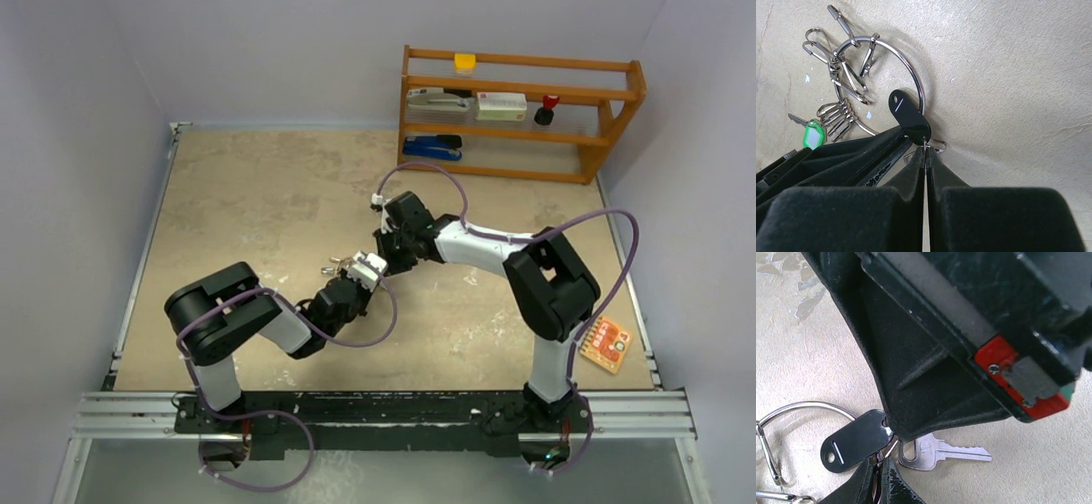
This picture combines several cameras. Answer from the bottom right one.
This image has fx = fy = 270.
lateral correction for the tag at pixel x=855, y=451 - left
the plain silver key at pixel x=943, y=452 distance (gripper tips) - 35 millimeters
